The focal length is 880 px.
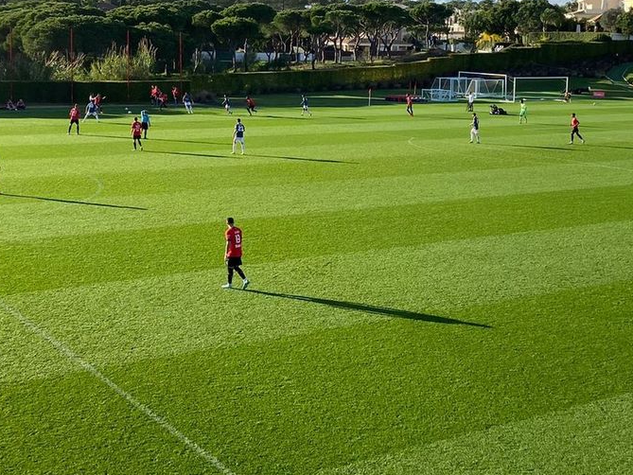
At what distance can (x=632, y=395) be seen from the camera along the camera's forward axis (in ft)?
41.0

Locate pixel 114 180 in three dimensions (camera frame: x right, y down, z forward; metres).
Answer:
(-6.84, -1.93, 29.64)

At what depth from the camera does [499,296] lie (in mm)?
16993

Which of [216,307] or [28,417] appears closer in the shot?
[28,417]

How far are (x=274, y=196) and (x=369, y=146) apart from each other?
14367 mm

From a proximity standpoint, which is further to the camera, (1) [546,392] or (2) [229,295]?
(2) [229,295]

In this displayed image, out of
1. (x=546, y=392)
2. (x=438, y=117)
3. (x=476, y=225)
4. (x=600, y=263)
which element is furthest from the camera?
(x=438, y=117)

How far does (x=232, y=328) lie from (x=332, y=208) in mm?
10760

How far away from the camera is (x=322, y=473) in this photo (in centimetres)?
1021

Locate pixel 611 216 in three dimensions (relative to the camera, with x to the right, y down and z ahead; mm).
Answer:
(8365, -602, 24898)

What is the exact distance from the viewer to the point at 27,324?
15006 millimetres

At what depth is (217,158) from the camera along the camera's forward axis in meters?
35.6

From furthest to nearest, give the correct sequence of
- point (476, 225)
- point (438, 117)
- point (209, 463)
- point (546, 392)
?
1. point (438, 117)
2. point (476, 225)
3. point (546, 392)
4. point (209, 463)

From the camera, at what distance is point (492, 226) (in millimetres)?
23153

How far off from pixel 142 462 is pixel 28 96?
60581 millimetres

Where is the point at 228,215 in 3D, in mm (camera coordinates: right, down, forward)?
(-2404, -606, 23974)

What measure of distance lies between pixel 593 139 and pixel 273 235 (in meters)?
29.0

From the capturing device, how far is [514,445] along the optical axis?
11.0 meters

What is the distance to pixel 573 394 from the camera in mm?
12504

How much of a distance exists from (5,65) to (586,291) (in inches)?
2532

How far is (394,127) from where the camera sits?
1999 inches

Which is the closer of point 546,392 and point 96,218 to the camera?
point 546,392

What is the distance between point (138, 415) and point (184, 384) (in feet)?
3.78
